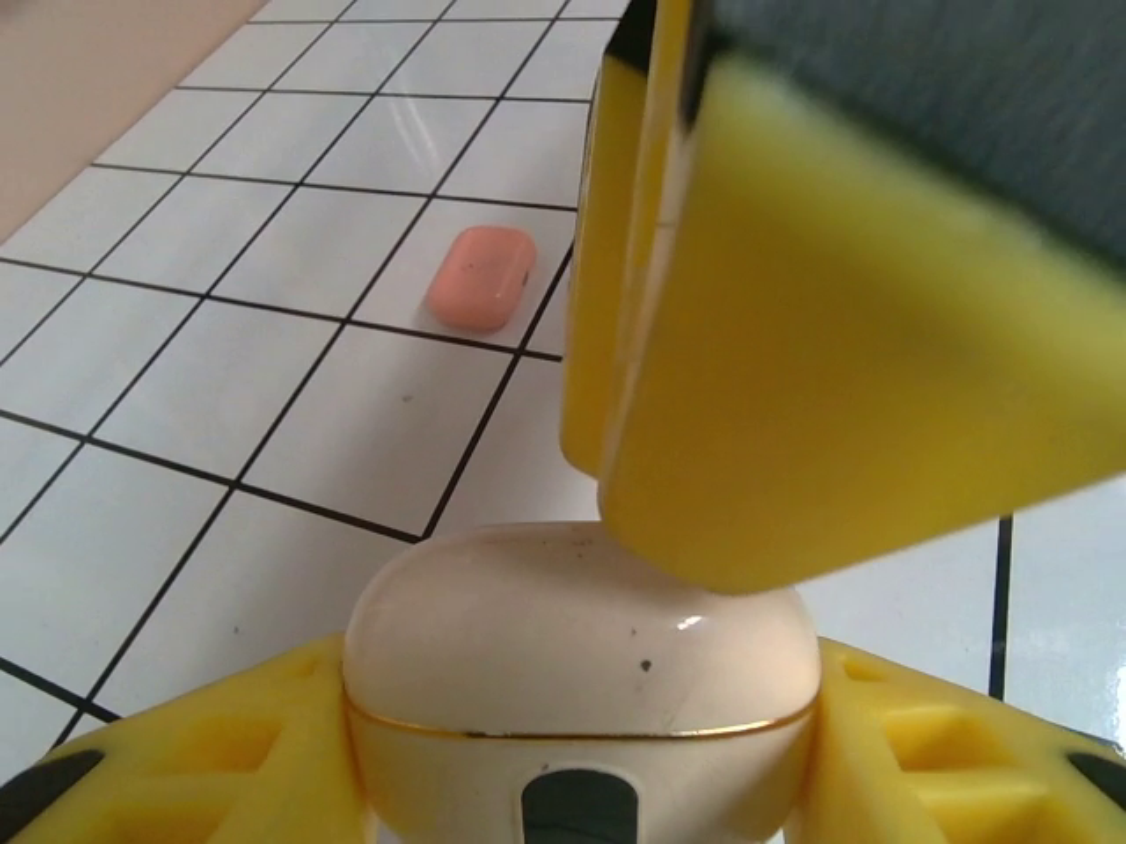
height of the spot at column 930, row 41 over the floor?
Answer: about 0.218 meters
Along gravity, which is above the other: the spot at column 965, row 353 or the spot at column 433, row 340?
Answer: the spot at column 965, row 353
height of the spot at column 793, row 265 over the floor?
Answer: about 0.210 meters
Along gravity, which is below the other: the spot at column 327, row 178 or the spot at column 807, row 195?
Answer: the spot at column 327, row 178
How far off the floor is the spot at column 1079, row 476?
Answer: about 0.198 meters
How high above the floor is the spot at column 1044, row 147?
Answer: about 0.214 meters
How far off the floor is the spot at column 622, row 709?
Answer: about 0.168 meters
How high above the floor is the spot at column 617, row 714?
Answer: about 0.168 meters
